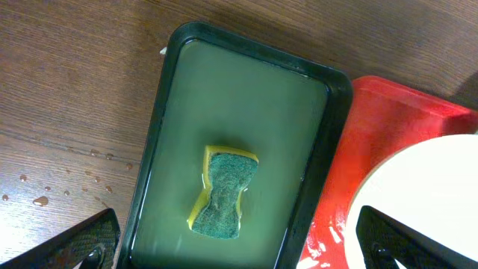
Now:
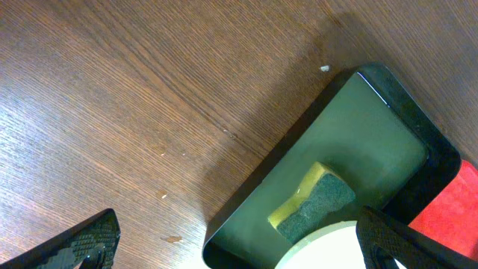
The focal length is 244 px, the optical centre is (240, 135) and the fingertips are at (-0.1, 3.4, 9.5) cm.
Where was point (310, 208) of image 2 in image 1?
[216, 195]
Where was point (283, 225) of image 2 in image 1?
[197, 223]
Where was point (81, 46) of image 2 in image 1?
out of view
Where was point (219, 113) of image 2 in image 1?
[82, 141]
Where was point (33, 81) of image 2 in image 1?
out of view
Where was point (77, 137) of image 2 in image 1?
out of view
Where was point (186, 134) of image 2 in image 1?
[60, 175]
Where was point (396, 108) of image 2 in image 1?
[257, 56]
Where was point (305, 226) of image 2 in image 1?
[218, 216]
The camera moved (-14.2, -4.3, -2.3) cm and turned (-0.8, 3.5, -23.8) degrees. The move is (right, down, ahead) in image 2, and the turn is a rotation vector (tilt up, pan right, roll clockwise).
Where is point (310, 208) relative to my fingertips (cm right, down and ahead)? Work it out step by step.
Same point in image 1: (216, 195)
Lens distortion: small
With the camera's turn undone = (216, 195) rotated by (0.8, -3.5, 23.8) degrees = (180, 174)
Shift in x = 180 − 310 = -130 px
Pixels from centre = 180 − 240 = -60 px
Depth = (focal length × move right − pixels from centre × move ahead) ÷ shift = (244 × (-14.2) − (-60) × (-2.3)) ÷ (-130) = (-3464.8 − 138) ÷ (-130) = -3602.8 ÷ (-130) = 27.7 cm
Right of the camera = (x − centre x) × depth ÷ focal length = (310 − 240) × 27.7 ÷ 244 = 7.9 cm
Down from the camera = (y − centre y) × depth ÷ focal length = (208 − 135) × 27.7 ÷ 244 = 8.3 cm
From the fingertips = (right, down, depth) − fingertips = (7.9, 8.3, 27.7) − (-0.1, 3.4, 9.5) = (8.0, 4.9, 18.2) cm
Between the fingers? no
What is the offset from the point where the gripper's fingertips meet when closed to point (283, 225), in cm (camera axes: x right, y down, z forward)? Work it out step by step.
Same point in image 1: (197, 223)
Lens distortion: small
With the camera's turn undone = (197, 223) rotated by (0.8, -3.5, 23.8) degrees = (150, 193)
Shift in x = 150 − 283 = -133 px
Pixels from centre = 150 − 240 = -90 px
Depth = (focal length × move right − pixels from centre × move ahead) ÷ shift = (244 × (-14.2) − (-90) × (-2.3)) ÷ (-133) = (-3464.8 − 207) ÷ (-133) = -3671.8 ÷ (-133) = 27.6 cm
Right of the camera = (x − centre x) × depth ÷ focal length = (283 − 240) × 27.6 ÷ 244 = 4.9 cm
Down from the camera = (y − centre y) × depth ÷ focal length = (225 − 135) × 27.6 ÷ 244 = 10.2 cm
From the fingertips = (right, down, depth) − fingertips = (4.9, 10.2, 27.6) − (-0.1, 3.4, 9.5) = (5.0, 6.8, 18.1) cm
Between the fingers? no
